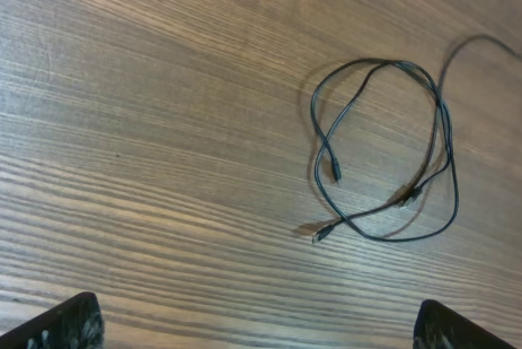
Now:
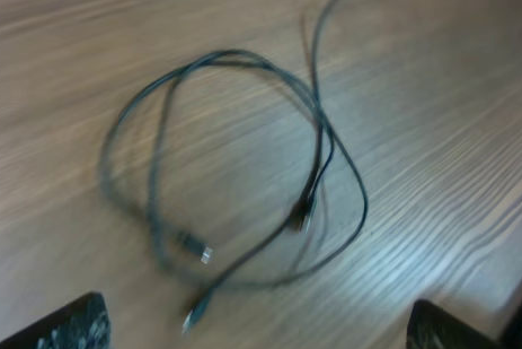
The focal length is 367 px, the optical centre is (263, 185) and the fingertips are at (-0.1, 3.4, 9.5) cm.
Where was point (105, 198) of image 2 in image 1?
[309, 104]
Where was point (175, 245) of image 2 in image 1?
[327, 163]
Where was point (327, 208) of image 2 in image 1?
[425, 203]
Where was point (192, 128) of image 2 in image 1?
[371, 110]
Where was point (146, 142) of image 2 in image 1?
[347, 96]
